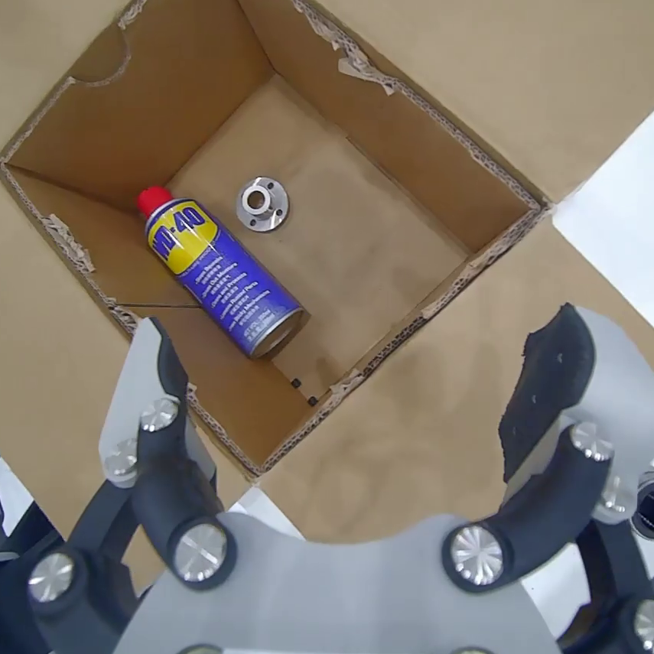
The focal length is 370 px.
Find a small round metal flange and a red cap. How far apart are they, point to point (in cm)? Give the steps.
Small round metal flange: at (263, 206), depth ~ 38.1 cm
Red cap: at (153, 200), depth ~ 34.9 cm
Difference in the image plane ~ 10.0 cm
Depth difference = 38.1 - 34.9 = 3.2 cm
Distance = sqrt(difference in the image plane**2 + depth difference**2) = sqrt(10.0**2 + 3.2**2) = 10.5 cm
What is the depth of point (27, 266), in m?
0.24
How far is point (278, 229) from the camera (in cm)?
38.2
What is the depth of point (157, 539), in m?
0.07
